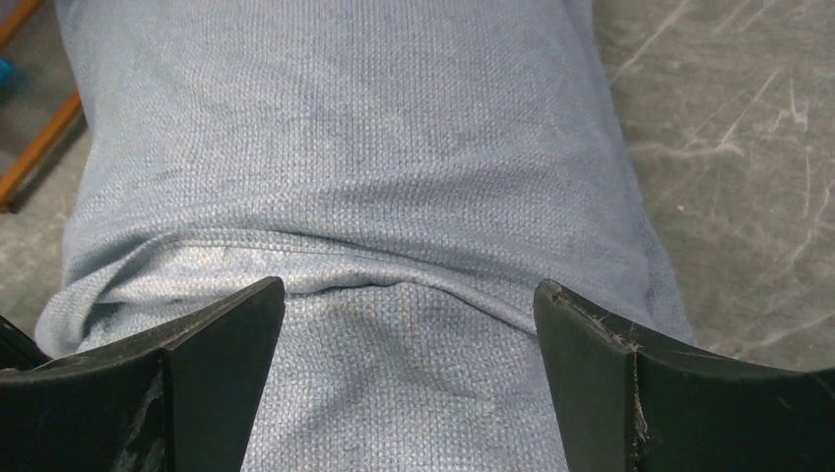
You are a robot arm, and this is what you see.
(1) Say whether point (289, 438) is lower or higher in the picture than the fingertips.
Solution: Lower.
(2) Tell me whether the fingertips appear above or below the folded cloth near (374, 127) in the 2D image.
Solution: Below.
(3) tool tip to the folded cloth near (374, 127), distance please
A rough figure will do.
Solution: 8 centimetres.
